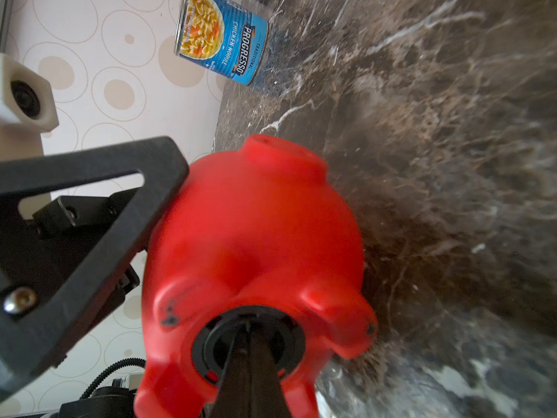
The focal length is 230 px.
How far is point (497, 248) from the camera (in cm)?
7.7
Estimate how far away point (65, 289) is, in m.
0.074
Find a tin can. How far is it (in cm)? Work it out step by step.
Pixel: (222, 33)
Edges: (179, 17), (262, 53)
Span in the image = √((262 - 179)² + (53 - 17)²) = 90 px
Actual span ≈ 11.0 cm
Distance = focal length · actual span / span in the image = 230 · 11.0 / 90 = 28.1 cm
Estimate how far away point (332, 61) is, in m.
0.176
